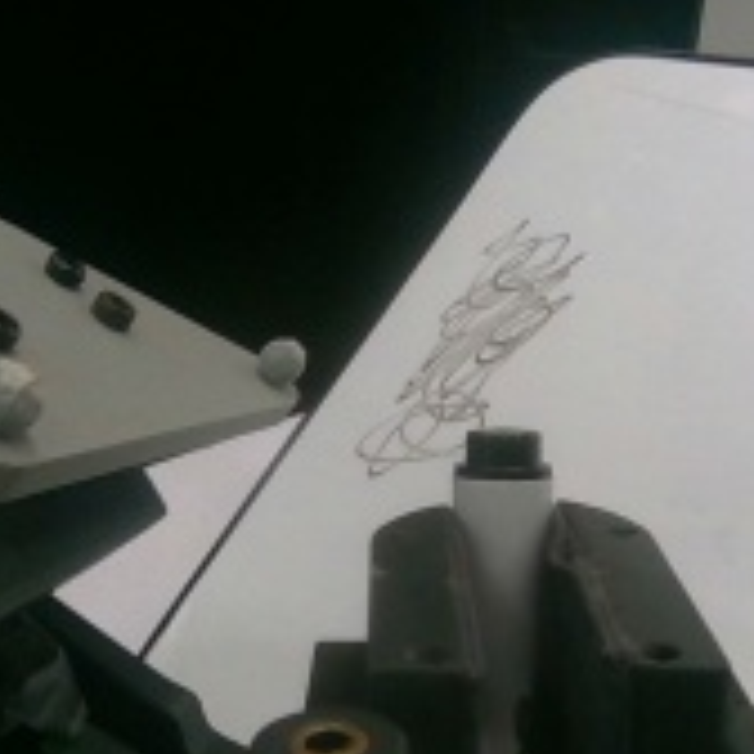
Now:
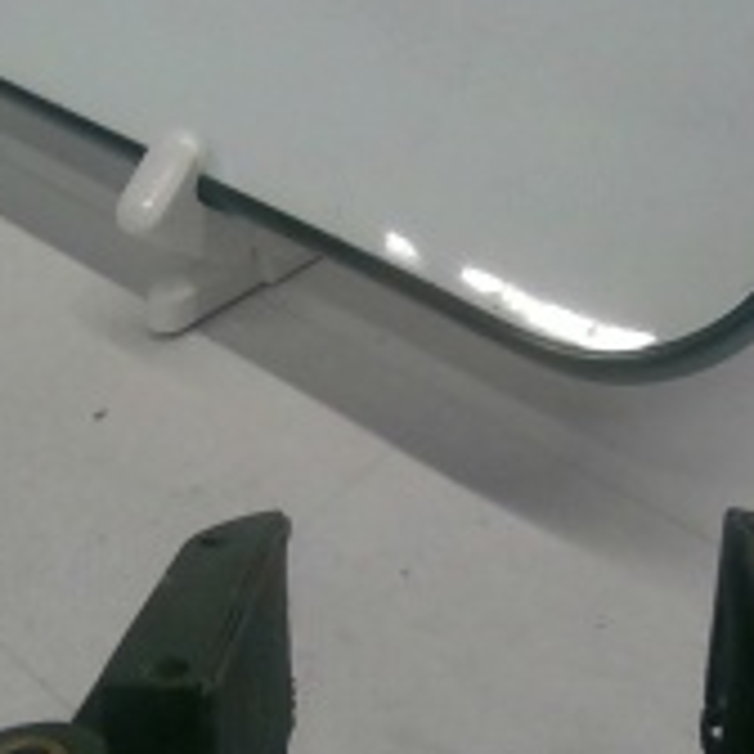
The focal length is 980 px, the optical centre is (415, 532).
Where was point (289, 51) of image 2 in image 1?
out of view
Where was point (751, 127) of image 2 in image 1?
out of view
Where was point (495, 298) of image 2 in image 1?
out of view
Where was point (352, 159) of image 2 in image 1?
out of view
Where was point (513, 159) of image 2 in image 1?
out of view
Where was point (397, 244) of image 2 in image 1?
out of view
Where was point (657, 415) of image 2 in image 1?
out of view
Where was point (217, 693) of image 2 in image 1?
on the gripper
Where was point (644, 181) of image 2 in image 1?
out of view
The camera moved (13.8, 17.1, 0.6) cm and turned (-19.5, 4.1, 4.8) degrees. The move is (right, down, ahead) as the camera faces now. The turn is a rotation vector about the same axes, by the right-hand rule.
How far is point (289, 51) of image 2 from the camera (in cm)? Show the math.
Same point in image 1: out of view, so can't triangulate
Depth ~ 18.5 cm
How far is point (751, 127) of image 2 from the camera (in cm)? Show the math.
Same point in image 1: out of view, so can't triangulate
Depth ~ 14.8 cm
